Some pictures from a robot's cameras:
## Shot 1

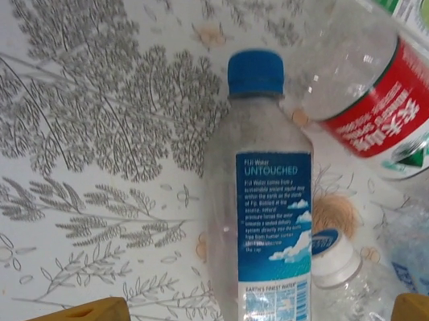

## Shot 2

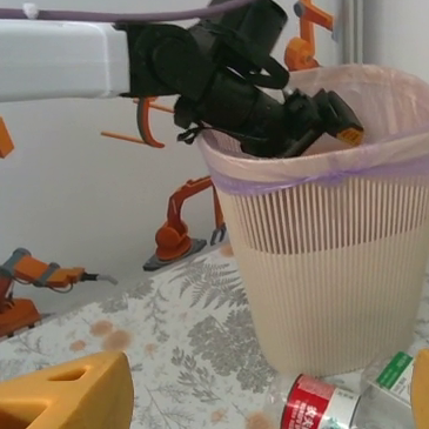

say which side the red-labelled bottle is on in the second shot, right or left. Right
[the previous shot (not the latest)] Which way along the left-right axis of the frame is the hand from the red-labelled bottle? Left
